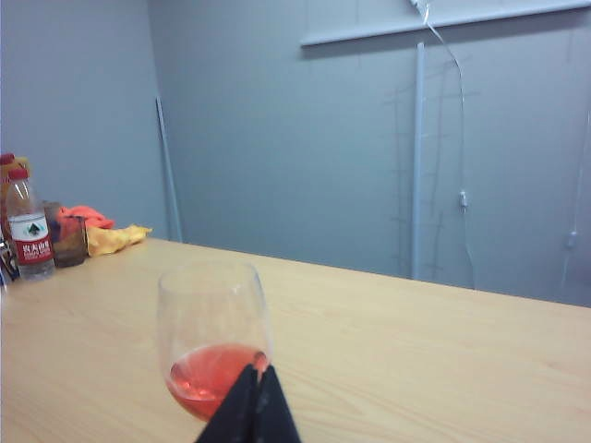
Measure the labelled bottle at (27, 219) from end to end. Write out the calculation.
True size ≈ 22.6 cm
Edge pixels: (16, 169), (40, 279)
Size in the image = √((40 − 16)² + (279 − 169)²) = 113 px
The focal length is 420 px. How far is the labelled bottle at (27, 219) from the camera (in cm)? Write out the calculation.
Depth = focal length × true size ÷ size in the image = 420 × 22.6 ÷ 113 = 84.0 cm
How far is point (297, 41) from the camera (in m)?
1.921
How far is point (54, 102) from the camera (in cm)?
185.3
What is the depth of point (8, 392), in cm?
49.7
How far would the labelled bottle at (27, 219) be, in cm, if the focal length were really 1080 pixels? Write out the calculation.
Depth = focal length × true size ÷ size in the image = 1080 × 22.6 ÷ 113 = 216.0 cm
